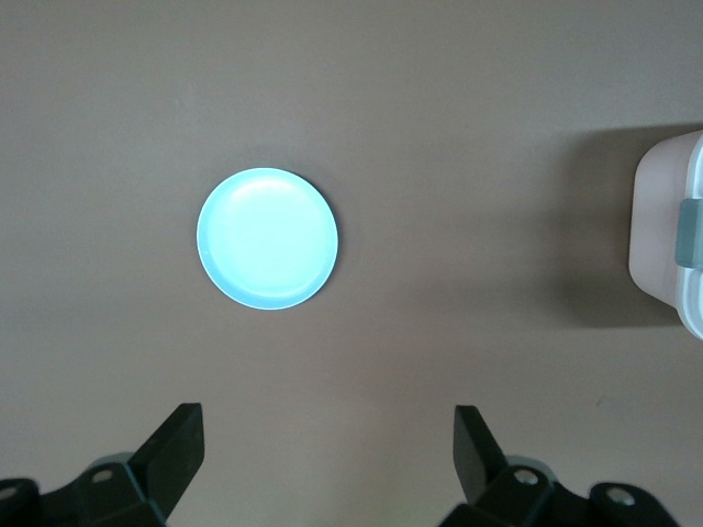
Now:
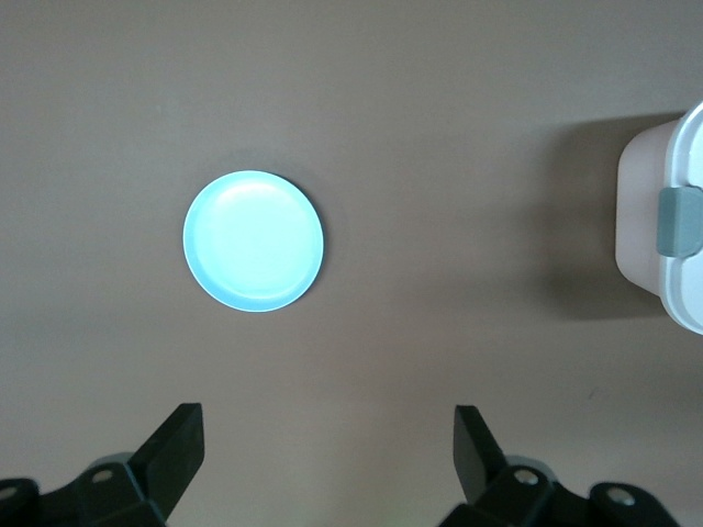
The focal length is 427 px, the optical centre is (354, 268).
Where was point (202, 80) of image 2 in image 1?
[221, 75]
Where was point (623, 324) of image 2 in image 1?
[633, 332]
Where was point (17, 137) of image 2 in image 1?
[33, 127]
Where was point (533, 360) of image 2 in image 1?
[542, 366]
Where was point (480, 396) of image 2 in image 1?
[486, 400]
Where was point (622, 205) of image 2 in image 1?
[638, 214]
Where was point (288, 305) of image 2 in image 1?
[299, 304]
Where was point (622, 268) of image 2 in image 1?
[635, 277]
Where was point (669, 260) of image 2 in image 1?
[687, 271]
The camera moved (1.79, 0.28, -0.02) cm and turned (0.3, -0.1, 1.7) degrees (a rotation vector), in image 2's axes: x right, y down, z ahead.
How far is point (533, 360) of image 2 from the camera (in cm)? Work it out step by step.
In image 1: (542, 366)
Lens distortion: small
Corrected for the turn = (542, 366) rotated by (-0.3, 0.1, -1.7) degrees = (546, 363)
Parallax in x = 546 − 533 = 13 px
Pixels from centre = 546 − 354 = 192 px
Depth = (focal length × move right − pixels from centre × move ahead) ÷ parallax = (427 × 1.79 − 192 × (-0.02)) ÷ 13 = (764.33 − (-3.84)) ÷ 13 = 768.17 ÷ 13 = 59.1 cm
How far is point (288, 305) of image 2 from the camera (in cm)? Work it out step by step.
In image 1: (299, 304)
Lens distortion: small
Corrected for the turn = (299, 304) rotated by (-0.3, 0.1, -1.7) degrees = (301, 308)
Parallax in x = 301 − 288 = 13 px
Pixels from centre = 301 − 354 = -53 px
Depth = (focal length × move right − pixels from centre × move ahead) ÷ parallax = (427 × 1.79 − (-53) × (-0.02)) ÷ 13 = (764.33 − 1.06) ÷ 13 = 763.27 ÷ 13 = 58.7 cm
